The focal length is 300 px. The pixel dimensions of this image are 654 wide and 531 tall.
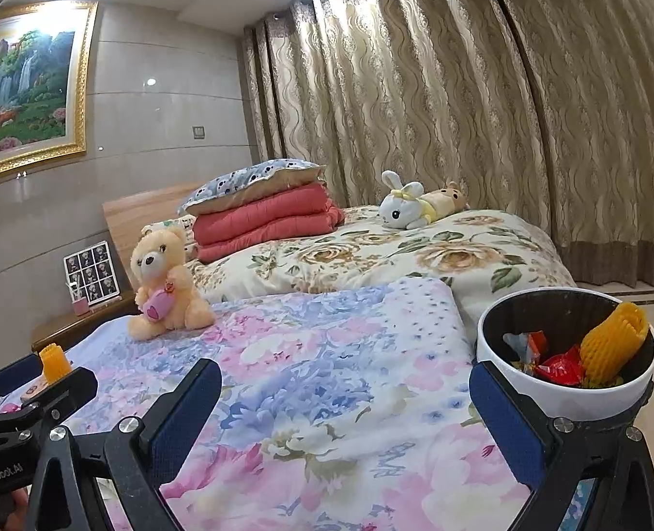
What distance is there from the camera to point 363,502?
0.146 m

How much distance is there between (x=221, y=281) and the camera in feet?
2.917

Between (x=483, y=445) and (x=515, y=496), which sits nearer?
(x=515, y=496)

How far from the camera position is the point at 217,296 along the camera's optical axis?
0.883 meters

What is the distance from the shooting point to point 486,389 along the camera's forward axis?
8.6 cm

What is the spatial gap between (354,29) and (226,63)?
1.022m

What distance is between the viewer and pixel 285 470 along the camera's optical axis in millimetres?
182

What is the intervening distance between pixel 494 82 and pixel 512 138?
0.322 metres

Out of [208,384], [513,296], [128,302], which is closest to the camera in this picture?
[208,384]

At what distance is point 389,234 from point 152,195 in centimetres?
122.5

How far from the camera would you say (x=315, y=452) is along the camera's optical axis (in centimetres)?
19.8

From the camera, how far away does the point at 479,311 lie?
468 millimetres

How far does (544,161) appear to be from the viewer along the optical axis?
1.149 meters

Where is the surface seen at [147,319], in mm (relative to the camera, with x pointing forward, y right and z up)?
(506, -357, -102)

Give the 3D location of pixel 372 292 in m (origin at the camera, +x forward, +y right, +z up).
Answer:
(0.519, 0.081, -0.047)

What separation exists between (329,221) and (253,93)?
1.484 m

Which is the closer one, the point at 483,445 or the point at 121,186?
the point at 483,445

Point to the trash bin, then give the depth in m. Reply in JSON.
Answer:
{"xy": [573, 400], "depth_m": 0.137}
